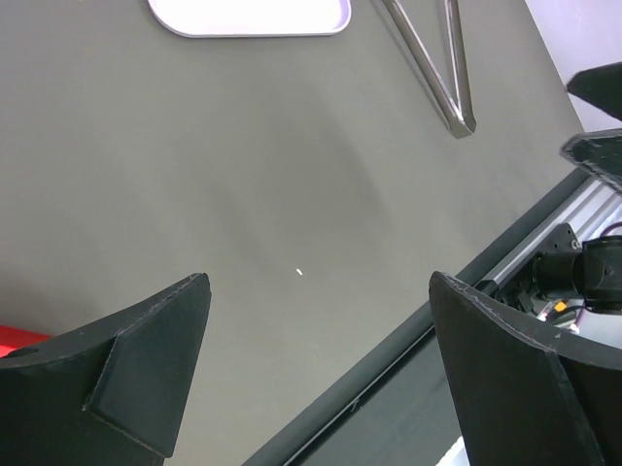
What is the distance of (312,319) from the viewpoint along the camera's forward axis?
1.281ft

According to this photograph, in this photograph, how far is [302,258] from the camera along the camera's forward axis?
393 mm

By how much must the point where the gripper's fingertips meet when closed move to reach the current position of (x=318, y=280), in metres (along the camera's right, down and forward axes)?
(0.001, 0.029, 0.249)

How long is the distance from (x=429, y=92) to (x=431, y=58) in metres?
0.050

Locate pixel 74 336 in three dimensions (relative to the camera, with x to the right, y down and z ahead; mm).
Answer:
(-55, 23, 86)

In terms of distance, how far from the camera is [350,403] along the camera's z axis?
40.2cm

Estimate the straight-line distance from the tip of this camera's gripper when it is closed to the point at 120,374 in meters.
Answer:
0.080

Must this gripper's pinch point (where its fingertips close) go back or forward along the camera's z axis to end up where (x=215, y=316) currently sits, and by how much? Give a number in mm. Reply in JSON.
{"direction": "forward", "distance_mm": 201}

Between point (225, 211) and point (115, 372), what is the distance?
290 mm

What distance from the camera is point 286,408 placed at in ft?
1.214

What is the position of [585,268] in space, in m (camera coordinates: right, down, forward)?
(0.316, 0.041, 0.441)

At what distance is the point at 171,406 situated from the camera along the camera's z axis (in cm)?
11.3

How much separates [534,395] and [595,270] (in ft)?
1.470

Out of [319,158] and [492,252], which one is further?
[492,252]

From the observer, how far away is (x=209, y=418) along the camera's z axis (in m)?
0.340

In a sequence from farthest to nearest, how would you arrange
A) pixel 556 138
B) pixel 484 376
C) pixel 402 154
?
pixel 556 138, pixel 402 154, pixel 484 376

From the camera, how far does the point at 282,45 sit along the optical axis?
1.340 feet

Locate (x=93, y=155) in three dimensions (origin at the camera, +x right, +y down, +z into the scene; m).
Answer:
(-0.190, -0.067, 0.322)

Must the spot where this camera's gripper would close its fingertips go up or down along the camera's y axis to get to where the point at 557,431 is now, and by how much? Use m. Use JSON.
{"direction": "down", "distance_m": 0.017}

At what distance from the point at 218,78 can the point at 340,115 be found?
5.43 inches

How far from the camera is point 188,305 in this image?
0.126 metres

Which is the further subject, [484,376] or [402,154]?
[402,154]

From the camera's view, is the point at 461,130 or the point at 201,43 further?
the point at 461,130

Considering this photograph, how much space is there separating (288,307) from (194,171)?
160 mm

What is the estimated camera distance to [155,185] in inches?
13.39

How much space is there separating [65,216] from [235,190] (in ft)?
0.473

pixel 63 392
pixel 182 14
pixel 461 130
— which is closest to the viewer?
pixel 63 392
